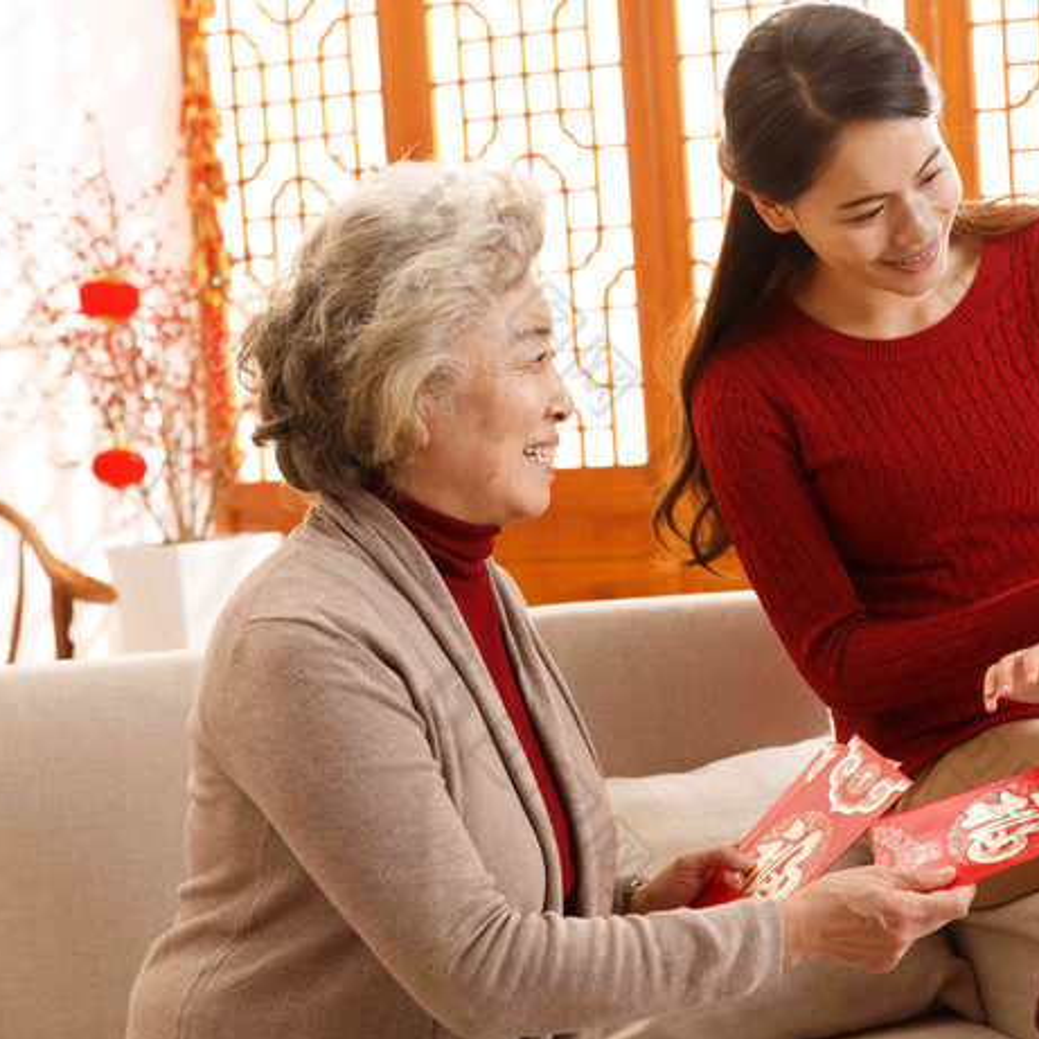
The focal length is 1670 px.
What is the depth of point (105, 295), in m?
3.418
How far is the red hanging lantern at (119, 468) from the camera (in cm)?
347.6
